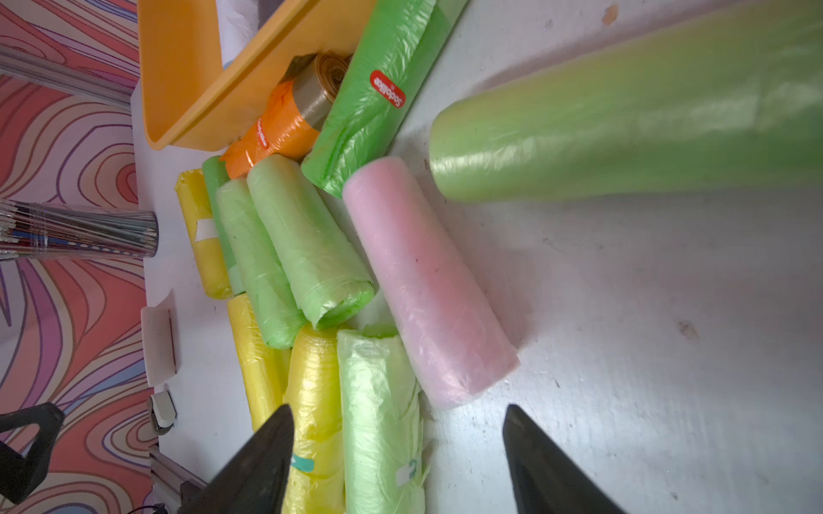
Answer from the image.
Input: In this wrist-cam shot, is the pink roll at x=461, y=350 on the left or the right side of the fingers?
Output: From what I can see, right.
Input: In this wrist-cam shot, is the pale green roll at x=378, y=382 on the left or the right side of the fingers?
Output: From what I can see, left.
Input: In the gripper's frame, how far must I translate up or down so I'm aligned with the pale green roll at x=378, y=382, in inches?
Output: Shift 2 in down.
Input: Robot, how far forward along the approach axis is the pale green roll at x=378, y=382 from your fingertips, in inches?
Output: Still 2 in.
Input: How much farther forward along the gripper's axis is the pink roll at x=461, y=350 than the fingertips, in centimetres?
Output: 4 cm or so.
